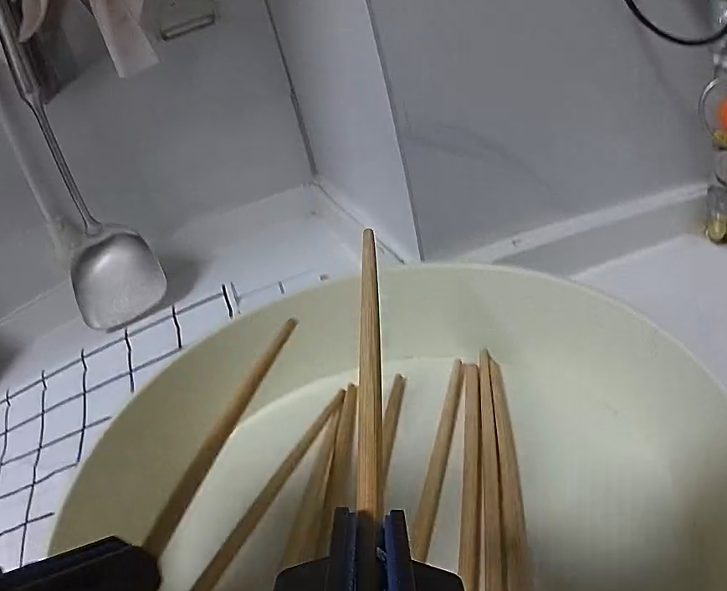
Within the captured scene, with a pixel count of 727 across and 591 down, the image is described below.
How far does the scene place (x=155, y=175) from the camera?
501 millimetres

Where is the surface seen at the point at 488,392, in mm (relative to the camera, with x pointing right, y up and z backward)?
(65, -48, -255)

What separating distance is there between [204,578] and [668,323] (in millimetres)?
328

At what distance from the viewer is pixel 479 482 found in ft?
0.70

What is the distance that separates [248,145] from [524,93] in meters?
0.31

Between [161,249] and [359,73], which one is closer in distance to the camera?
[359,73]

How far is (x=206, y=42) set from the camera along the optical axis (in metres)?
0.46

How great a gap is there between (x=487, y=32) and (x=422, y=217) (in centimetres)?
12.9

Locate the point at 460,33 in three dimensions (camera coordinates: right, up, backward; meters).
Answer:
(0.056, 0.160, -0.276)

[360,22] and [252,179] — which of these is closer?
[360,22]

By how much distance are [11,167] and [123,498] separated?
1.331 feet

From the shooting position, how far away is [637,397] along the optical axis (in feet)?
0.70

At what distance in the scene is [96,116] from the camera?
44.8 centimetres

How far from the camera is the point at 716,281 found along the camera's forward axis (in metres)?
0.34

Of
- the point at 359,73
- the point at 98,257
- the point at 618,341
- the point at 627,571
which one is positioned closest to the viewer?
the point at 627,571

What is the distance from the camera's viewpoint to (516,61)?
294 mm

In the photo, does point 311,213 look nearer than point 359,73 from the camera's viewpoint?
No

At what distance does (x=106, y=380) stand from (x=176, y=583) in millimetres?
229

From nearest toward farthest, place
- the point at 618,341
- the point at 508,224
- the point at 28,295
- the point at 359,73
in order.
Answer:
the point at 618,341, the point at 359,73, the point at 508,224, the point at 28,295

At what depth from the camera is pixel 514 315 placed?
25.9cm

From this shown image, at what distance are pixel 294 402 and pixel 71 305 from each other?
374mm

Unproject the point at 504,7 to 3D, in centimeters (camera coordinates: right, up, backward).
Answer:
(8.3, 18.3, -27.4)

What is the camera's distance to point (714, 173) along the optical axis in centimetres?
34.3
